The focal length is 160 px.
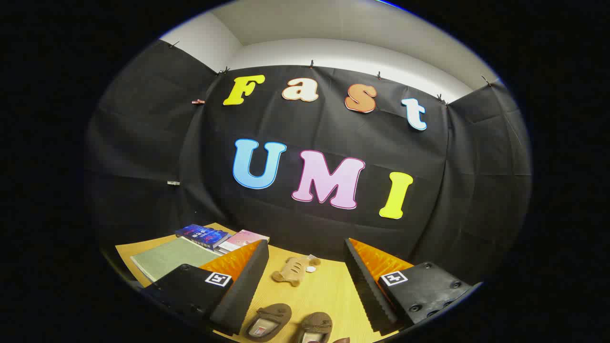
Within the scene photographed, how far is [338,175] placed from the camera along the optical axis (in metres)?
0.844

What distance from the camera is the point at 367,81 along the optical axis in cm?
83.5

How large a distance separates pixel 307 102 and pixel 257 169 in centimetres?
57.3

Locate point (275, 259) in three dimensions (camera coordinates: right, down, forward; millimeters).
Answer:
(-172, 466, 667)

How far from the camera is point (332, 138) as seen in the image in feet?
2.791

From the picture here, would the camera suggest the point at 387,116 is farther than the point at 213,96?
No

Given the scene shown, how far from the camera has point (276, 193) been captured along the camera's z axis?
884 mm

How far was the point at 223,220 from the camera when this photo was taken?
3.218ft

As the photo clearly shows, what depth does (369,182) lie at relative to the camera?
0.829m

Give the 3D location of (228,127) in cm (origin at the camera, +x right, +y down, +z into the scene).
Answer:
(-58.5, -41.0, 95.8)

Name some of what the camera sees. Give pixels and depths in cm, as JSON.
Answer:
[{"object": "tabletop", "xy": [324, 290], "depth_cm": 46.1}]

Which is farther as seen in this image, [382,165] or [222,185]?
[222,185]

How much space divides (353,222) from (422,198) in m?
0.481

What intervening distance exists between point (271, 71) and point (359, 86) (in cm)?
70.5

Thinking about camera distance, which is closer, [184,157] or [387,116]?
[387,116]

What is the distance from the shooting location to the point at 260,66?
962mm

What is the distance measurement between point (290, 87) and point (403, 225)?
4.164 ft

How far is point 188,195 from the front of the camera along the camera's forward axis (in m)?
0.966
